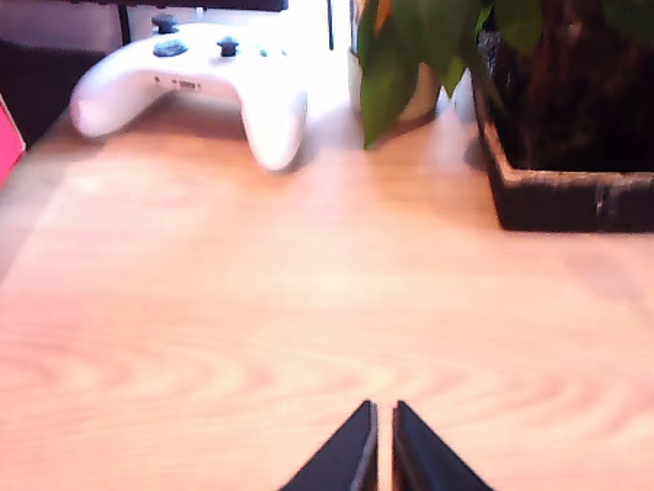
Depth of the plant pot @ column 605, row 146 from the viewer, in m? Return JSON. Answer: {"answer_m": 0.406}
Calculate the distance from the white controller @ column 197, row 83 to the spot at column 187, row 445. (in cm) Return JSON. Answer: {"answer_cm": 24.2}
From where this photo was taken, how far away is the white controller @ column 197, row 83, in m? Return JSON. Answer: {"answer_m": 0.434}
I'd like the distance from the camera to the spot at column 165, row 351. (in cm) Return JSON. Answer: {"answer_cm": 32.1}
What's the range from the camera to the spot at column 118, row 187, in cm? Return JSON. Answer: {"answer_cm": 42.2}
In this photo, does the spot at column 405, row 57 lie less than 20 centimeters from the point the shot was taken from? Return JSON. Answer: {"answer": false}
